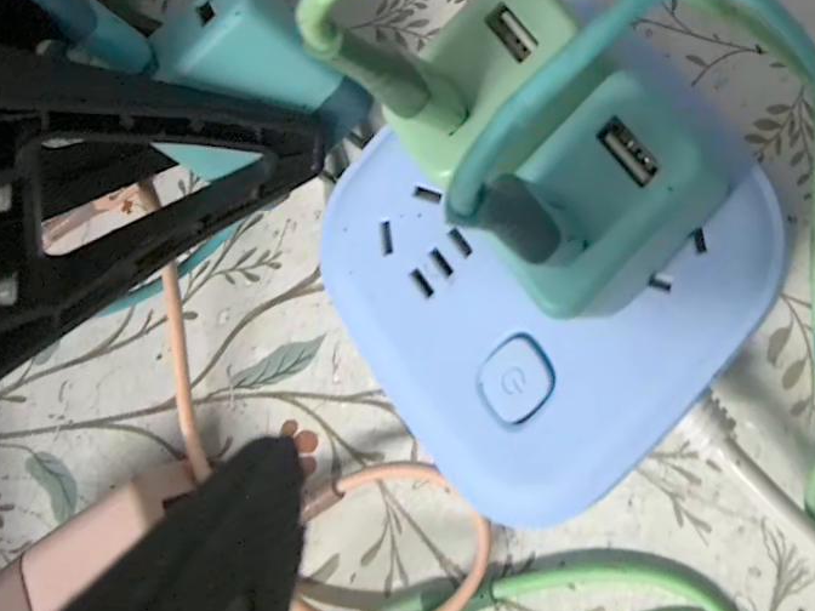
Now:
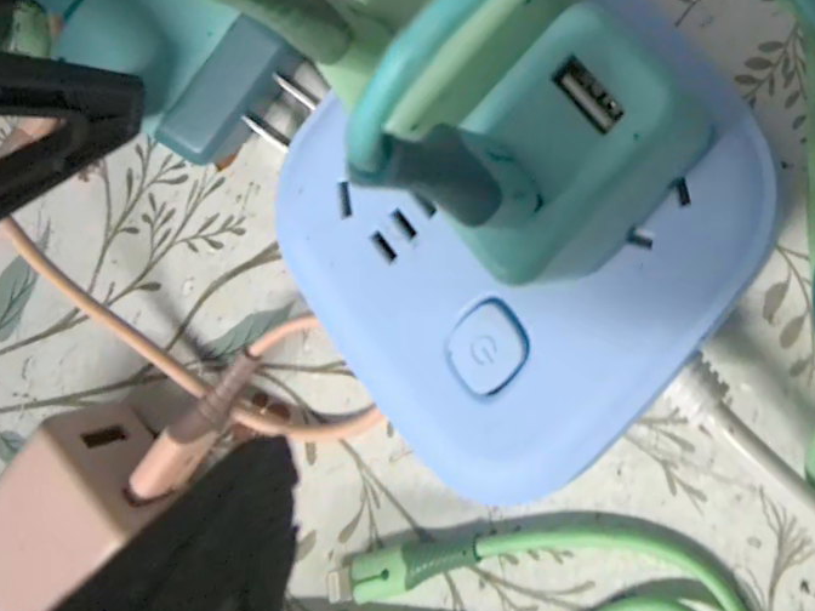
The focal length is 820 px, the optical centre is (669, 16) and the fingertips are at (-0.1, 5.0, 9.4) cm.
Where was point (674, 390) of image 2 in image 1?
[686, 425]
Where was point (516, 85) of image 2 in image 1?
[565, 140]
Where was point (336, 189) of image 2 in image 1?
[378, 228]
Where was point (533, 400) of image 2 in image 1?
[556, 429]
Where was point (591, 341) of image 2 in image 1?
[613, 375]
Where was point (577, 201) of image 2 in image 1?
[618, 246]
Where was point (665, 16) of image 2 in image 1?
[683, 77]
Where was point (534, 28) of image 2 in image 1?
[584, 91]
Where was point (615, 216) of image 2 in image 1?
[643, 261]
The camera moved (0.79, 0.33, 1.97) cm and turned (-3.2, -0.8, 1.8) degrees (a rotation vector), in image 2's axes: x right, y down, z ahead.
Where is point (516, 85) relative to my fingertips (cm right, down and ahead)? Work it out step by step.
Match in image 1: (565, 140)
Lens distortion: small
Corrected for the turn = (565, 140) rotated by (3.2, 0.8, -1.8) degrees = (580, 96)
Parallax in x = 580 - 516 = 64 px
Pixels from centre = 580 - 669 = -89 px
Depth = (focal length * move right - pixels from centre * move ahead) / parallax = (820 * 0.79 - (-89) * 1.97) / 64 = (647.8 - (-175.33)) / 64 = 823.13 / 64 = 12.9 cm
Right of the camera = (x - centre x) * depth / focal length = (516 - 669) * 12.9 / 820 = -2.4 cm
Down from the camera = (y - centre y) * depth / focal length = (85 - 16) * 12.9 / 820 = 1.1 cm
Offset = (right, down, depth) - fingertips = (-2.4, 1.1, 12.9) - (-0.1, 5.0, 9.4) = (-2.3, -3.9, 3.5) cm
If I closed now, would that point be between the fingertips? no
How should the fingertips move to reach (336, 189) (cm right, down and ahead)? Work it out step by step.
Match in image 1: (378, 228)
Lens distortion: small
Corrected for the turn = (378, 228) rotated by (3.2, 0.8, -1.8) degrees = (400, 188)
Parallax in x = 400 - 336 = 64 px
Pixels from centre = 400 - 669 = -269 px
Depth = (focal length * move right - pixels from centre * move ahead) / parallax = (820 * 0.79 - (-269) * 1.97) / 64 = (647.8 - (-529.93)) / 64 = 1177.73 / 64 = 18.4 cm
Right of the camera ~ -7.4 cm
Down from the camera ~ 3.6 cm
Offset = (right, down, depth) - fingertips = (-7.4, 3.6, 18.4) - (-0.1, 5.0, 9.4) = (-7.3, -1.4, 9.0) cm
If I closed now, would that point be between the fingertips? no
